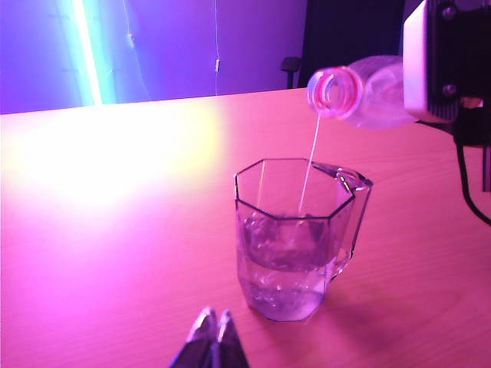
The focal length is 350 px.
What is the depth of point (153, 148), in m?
0.511
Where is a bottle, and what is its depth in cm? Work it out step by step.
Pixel: (360, 93)
Opposite edges: (314, 108), (402, 87)
Size in pixels = √((402 - 314)² + (108 - 87)²) = 90 px
Real size ≈ 6.0 cm
Depth = focal length × real size / size in pixels = 350 × 6.0 / 90 = 23.3 cm
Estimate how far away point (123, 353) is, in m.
0.239
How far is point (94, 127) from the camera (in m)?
0.574
